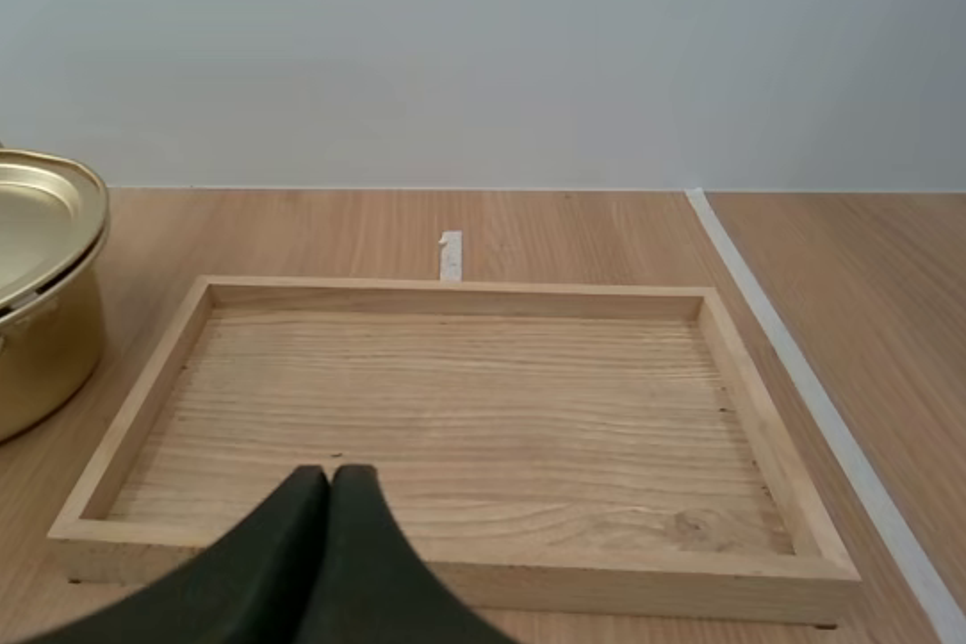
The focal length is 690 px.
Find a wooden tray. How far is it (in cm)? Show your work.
Location: (578, 445)
Edges: (113, 424), (798, 458)
Span in the image = sqrt((798 - 113)^2 + (458 - 424)^2) = 686 px
True span ≈ 25.8 cm
Distance = focal length * true span / span in the image = 690 * 25.8 / 686 = 26.0 cm
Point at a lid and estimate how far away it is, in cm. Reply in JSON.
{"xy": [4, 220], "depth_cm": 30.5}
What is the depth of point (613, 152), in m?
0.459
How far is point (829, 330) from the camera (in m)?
0.345
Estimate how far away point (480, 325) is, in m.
0.340
